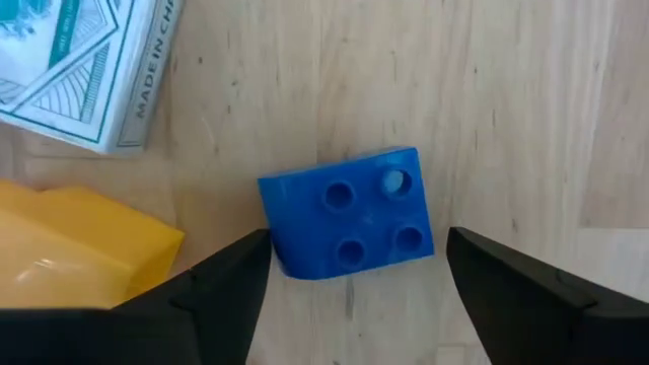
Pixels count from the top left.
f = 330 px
Question: quick check: the white-and-teal card box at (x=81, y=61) left or right of the tool tip
[1] right [2] left
Answer: [2] left

Question: Compared with the jaws, is the yellow brick at (x=81, y=253) on the left or the right?
[1] right [2] left
Answer: [2] left

Question: Along the viewing direction, how far away is the white-and-teal card box?
[1] 33 mm [2] 52 mm [3] 81 mm [4] 126 mm
Answer: [3] 81 mm

Question: sideways and vertical correction to aim the gripper at the small blue brick at (x=350, y=212)? Report lengths in mm.
Answer: 4 mm left; 17 mm up

Question: Homework: given the wrist camera view, must the robot's hand move up or down to point directly at the white-and-teal card box?
[1] down [2] up
Answer: [2] up

